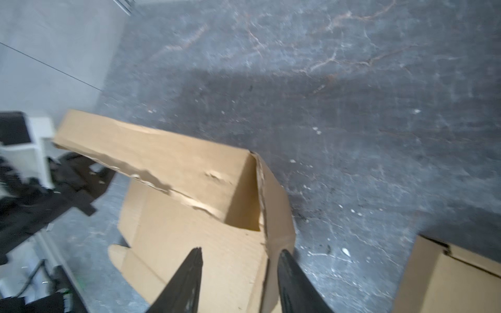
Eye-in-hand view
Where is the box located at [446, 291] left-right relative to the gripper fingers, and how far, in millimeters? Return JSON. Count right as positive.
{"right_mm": 169}
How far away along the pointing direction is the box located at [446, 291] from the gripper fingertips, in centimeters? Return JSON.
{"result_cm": 1.8}
